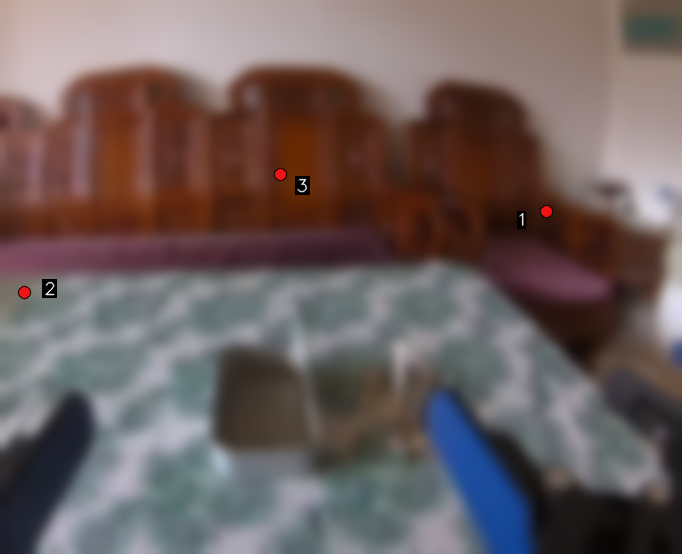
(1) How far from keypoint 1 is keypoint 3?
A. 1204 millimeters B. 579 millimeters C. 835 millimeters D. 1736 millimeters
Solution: A.
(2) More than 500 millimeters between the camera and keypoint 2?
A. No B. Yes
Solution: B.
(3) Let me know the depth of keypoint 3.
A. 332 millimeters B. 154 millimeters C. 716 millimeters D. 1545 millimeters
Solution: D.
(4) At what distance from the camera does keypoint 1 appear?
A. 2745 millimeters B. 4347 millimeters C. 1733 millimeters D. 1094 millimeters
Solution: C.
